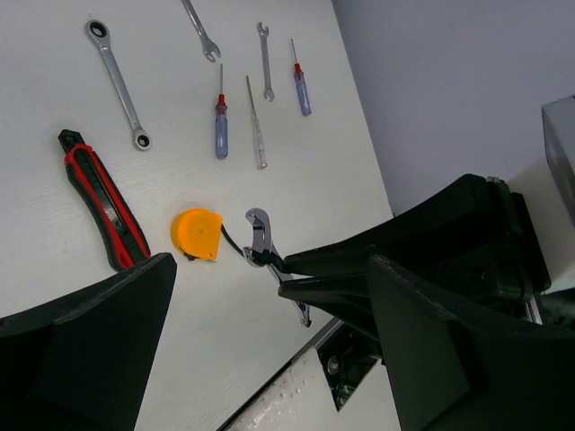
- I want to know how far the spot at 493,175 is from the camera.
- 660mm
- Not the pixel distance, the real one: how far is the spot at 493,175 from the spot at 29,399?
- 752mm
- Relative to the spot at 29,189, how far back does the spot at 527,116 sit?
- 285mm
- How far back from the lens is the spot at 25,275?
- 299mm
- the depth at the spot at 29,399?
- 67mm
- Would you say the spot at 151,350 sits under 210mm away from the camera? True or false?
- true
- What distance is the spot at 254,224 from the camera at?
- 173mm
